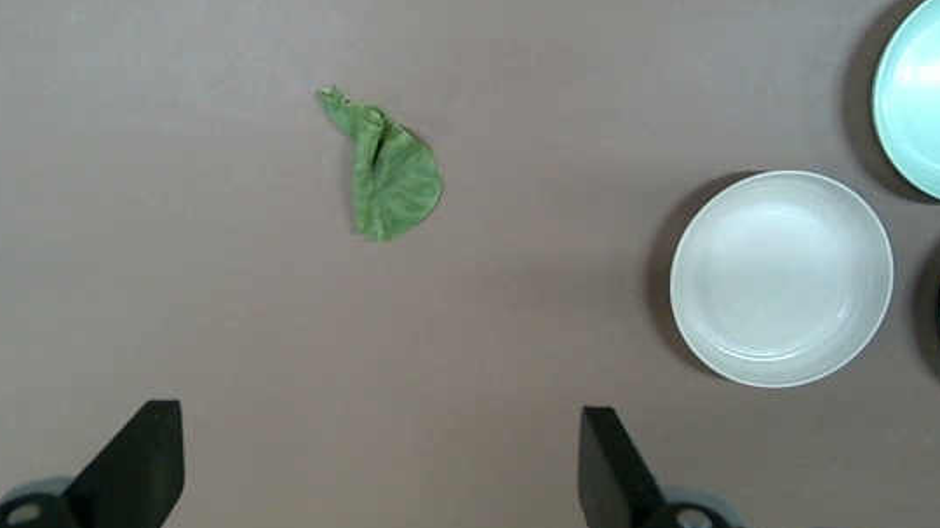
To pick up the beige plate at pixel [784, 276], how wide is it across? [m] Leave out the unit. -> 0.198
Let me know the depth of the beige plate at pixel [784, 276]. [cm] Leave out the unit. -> 61.4
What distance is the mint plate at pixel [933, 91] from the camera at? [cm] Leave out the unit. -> 58.7
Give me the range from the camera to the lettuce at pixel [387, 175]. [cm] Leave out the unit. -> 60.4
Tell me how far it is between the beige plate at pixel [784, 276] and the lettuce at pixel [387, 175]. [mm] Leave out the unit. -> 374
